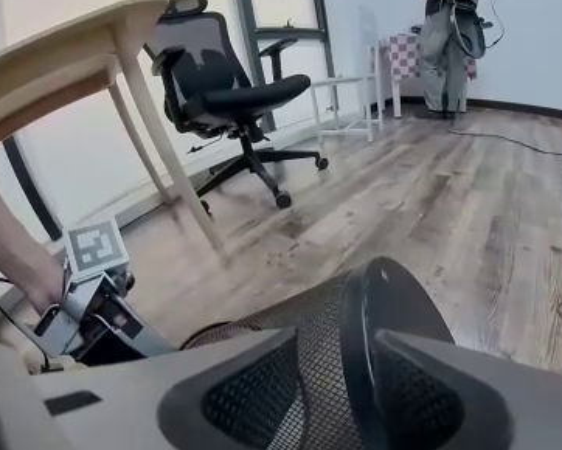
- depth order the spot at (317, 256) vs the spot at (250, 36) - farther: The spot at (250, 36)
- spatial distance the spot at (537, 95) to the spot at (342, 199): 265.1cm
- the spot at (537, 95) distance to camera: 129.9cm
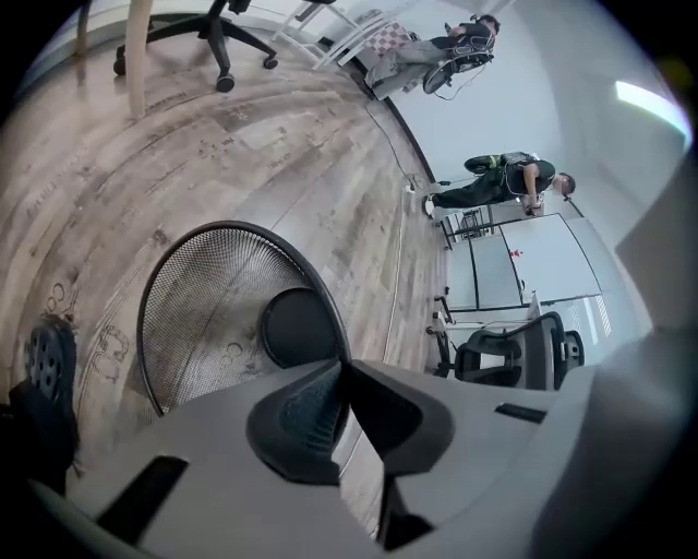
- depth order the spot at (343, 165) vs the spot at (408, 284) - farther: The spot at (408, 284)
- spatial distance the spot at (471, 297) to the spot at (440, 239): 90.1cm
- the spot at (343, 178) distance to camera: 66.8cm
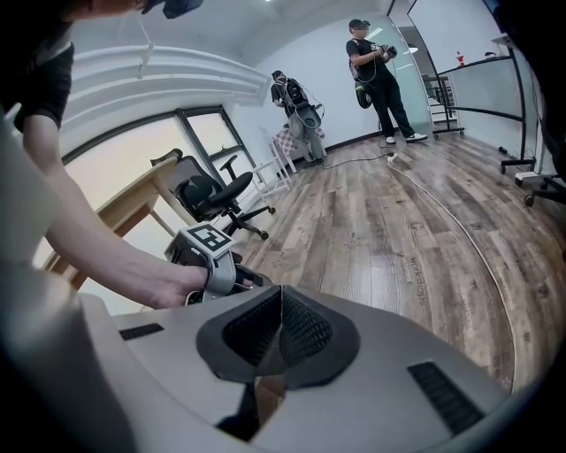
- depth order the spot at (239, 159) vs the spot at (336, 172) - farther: The spot at (239, 159)
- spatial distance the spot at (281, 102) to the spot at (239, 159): 120.5cm
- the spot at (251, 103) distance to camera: 222.3cm
